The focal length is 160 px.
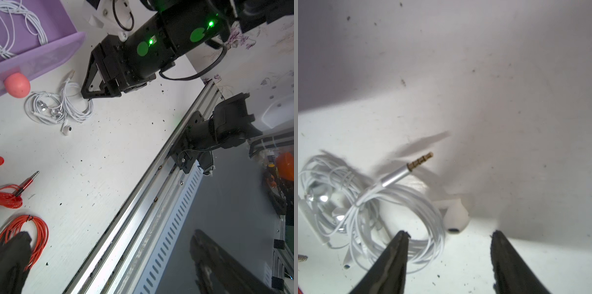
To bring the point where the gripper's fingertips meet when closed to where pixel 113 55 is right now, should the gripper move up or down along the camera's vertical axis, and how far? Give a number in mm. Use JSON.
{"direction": "up", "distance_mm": 161}

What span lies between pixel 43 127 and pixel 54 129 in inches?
0.68

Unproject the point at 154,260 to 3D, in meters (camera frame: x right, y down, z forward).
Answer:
(0.010, 0.194, 0.314)

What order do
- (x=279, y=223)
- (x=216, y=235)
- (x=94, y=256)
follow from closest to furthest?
(x=94, y=256) < (x=216, y=235) < (x=279, y=223)

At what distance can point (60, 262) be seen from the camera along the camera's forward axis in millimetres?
207

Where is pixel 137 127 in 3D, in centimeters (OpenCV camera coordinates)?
(-2.3, -4.1, 36.8)

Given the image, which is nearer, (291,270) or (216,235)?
(216,235)

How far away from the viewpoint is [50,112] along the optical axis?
9.49 inches

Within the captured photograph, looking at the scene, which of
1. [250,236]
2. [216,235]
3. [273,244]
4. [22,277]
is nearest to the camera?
[22,277]

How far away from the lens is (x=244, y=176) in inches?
25.72

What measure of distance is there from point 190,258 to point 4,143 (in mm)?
406

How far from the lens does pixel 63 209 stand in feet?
0.735

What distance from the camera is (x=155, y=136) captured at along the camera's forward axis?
15.82 inches

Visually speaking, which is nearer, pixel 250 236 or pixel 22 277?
pixel 22 277

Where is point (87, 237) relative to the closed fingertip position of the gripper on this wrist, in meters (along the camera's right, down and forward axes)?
(-0.070, 0.080, 0.146)

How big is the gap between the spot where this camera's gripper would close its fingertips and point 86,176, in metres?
0.184

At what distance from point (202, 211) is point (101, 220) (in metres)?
0.280

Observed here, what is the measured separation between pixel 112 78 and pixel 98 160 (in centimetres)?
13.2

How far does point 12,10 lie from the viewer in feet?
0.538

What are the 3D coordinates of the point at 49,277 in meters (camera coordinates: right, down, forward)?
(-0.126, 0.159, 0.194)

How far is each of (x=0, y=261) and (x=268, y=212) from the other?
2.700ft

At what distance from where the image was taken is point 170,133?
44.2cm

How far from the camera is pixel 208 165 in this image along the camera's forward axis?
0.510 metres

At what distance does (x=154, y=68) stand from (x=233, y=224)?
48.8 cm

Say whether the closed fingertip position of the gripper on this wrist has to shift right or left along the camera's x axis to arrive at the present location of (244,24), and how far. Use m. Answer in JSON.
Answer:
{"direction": "right", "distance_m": 0.108}

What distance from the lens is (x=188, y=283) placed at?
1.172ft
